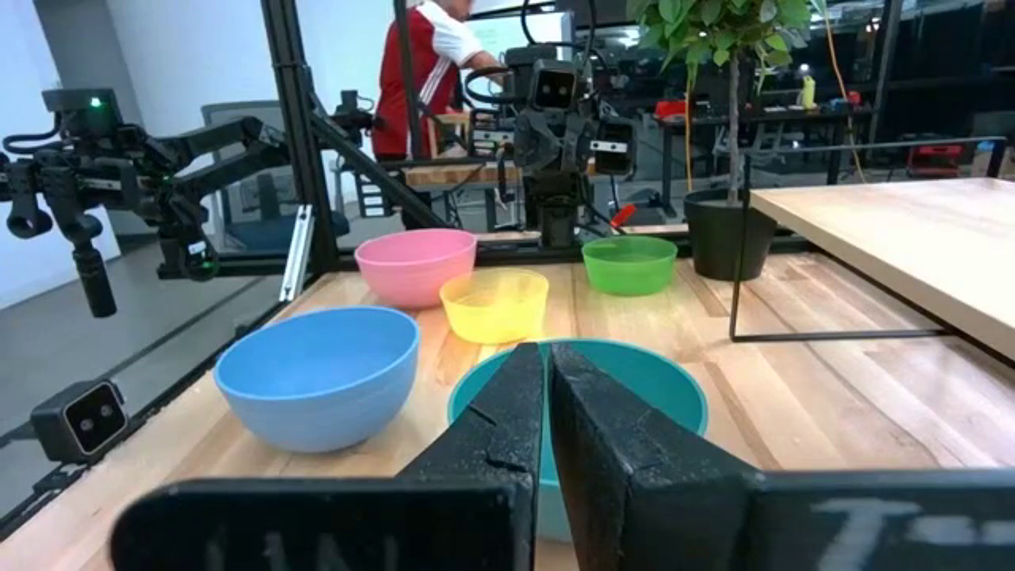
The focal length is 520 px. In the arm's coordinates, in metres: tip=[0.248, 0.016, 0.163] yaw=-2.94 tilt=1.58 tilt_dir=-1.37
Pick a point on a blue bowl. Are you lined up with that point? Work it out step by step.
Blue bowl: at (314, 375)
Where the gripper would land if lowered straight down: below the picture
Gap right in the picture ≈ -0.188 m
Gap up in the picture ≈ 0.301 m
Picture right, in the arm's axes = (cos(yaw), sin(yaw)) = (cos(-2.94), sin(-2.94)) = (-0.980, -0.200)
Picture up, in the arm's axes = (-sin(yaw), cos(yaw)) = (0.200, -0.980)
Move = gap right × picture right + gap up × picture up = -0.188 × (-0.980, -0.200) + 0.301 × (0.200, -0.980) = (0.244, -0.257) m
Goal = tip + move = (0.248, 0.016) + (0.244, -0.257) = (0.492, -0.241) m
Distance to move = √(0.244² + (-0.257)²) = 0.354 m
Lined up (within 0.02 m)? 0.354 ≥ 0.02, so no
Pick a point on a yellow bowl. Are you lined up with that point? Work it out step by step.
Yellow bowl: at (487, 316)
Where the gripper would land if lowered straight down: below the picture
Gap right in the picture ≈ -0.039 m
Gap up in the picture ≈ 0.387 m
Picture right, in the arm's axes = (cos(yaw), sin(yaw)) = (cos(-2.94), sin(-2.94)) = (-0.980, -0.200)
Picture up, in the arm's axes = (-sin(yaw), cos(yaw)) = (0.200, -0.980)
Move = gap right × picture right + gap up × picture up = -0.039 × (-0.980, -0.200) + 0.387 × (0.200, -0.980) = (0.116, -0.371) m
Goal = tip + move = (0.248, 0.016) + (0.116, -0.371) = (0.364, -0.355) m
Distance to move = √(0.116² + (-0.371)²) = 0.389 m
Lined up (within 0.02 m)? 0.389 ≥ 0.02, so no
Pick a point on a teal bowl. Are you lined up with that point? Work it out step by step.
Teal bowl: at (646, 373)
Where the gripper would land if lowered straight down: below the picture
Gap right in the picture ≈ 0.074 m
Gap up in the picture ≈ 0.207 m
Picture right, in the arm's axes = (cos(yaw), sin(yaw)) = (cos(-2.94), sin(-2.94)) = (-0.980, -0.200)
Picture up, in the arm's axes = (-sin(yaw), cos(yaw)) = (0.200, -0.980)
Move = gap right × picture right + gap up × picture up = 0.074 × (-0.980, -0.200) + 0.207 × (0.200, -0.980) = (-0.031, -0.218) m
Goal = tip + move = (0.248, 0.016) + (-0.031, -0.218) = (0.217, -0.202) m
Distance to move = √((-0.031)² + (-0.218)²) = 0.220 m
Lined up (within 0.02 m)? 0.220 ≥ 0.02, so no
